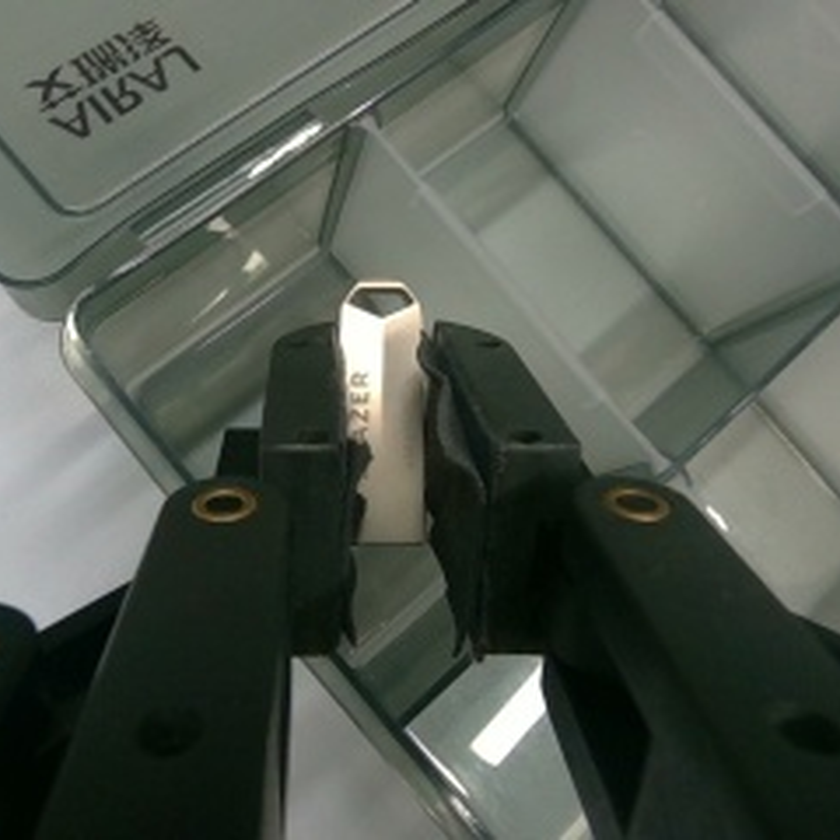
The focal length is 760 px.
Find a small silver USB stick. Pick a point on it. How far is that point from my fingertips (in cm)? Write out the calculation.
Where the fingertips would meet: at (366, 387), depth ≈ 10.8 cm
Small silver USB stick: at (376, 411), depth ≈ 9.5 cm
Forward = object depth - fingertip depth = 9.5 - 10.8 = -1.3 cm
Right of the fingertips ≈ 0.1 cm
Down from the fingertips ≈ 0.3 cm
Distance = √(forward² + right² + down²) = √((-1.3)² + 0.1² + 0.3²) = 1.3 cm
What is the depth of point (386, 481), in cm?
9.7
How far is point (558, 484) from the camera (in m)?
0.074
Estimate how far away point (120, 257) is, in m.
0.101
